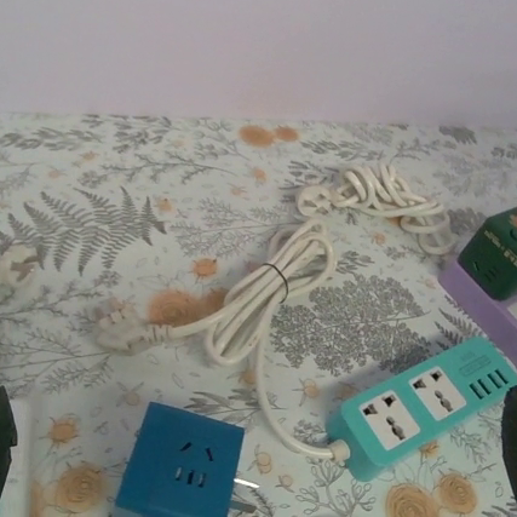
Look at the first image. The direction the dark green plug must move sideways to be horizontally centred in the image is left.
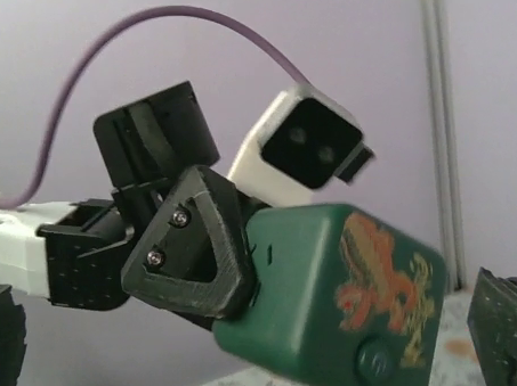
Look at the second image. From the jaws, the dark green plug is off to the right as seen in the photo.
